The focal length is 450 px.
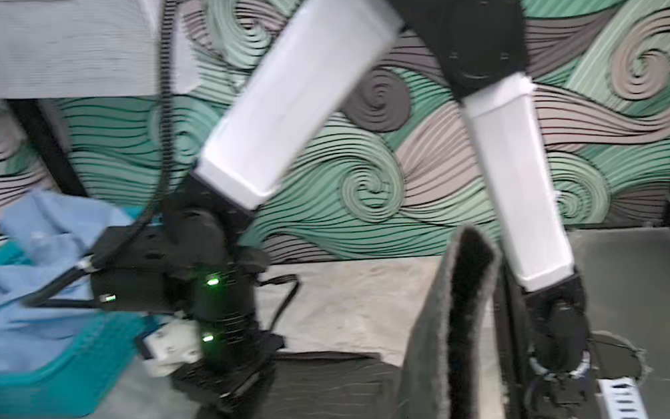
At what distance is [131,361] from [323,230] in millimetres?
346

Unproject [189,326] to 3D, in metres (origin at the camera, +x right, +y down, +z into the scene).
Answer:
(-0.146, 0.119, 0.512)

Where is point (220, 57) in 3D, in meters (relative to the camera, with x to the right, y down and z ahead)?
(-0.154, -0.201, 0.773)

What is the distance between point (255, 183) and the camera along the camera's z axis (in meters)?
0.377

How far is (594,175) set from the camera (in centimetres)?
69.6

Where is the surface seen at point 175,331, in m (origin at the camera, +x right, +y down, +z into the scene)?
(-0.159, 0.123, 0.511)

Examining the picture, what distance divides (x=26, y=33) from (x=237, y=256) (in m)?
0.478

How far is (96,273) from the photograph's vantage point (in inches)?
16.90

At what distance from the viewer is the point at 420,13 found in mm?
296

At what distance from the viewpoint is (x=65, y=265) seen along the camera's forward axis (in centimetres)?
77.4

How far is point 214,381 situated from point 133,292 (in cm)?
10.2

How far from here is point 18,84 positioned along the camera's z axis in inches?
29.36

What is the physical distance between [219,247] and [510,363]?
35.9cm

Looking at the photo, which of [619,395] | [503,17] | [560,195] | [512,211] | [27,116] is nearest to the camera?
[503,17]

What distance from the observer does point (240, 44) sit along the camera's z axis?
756 millimetres

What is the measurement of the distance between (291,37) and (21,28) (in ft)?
1.724

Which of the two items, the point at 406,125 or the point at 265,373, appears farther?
the point at 406,125

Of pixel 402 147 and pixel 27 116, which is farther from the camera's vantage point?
pixel 27 116

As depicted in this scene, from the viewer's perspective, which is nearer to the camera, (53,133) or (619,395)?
(619,395)

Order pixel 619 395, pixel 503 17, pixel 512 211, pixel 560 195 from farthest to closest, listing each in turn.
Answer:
pixel 560 195, pixel 619 395, pixel 512 211, pixel 503 17

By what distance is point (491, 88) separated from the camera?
0.316 metres

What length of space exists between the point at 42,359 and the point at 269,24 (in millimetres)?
516

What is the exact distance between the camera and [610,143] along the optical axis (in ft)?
2.195
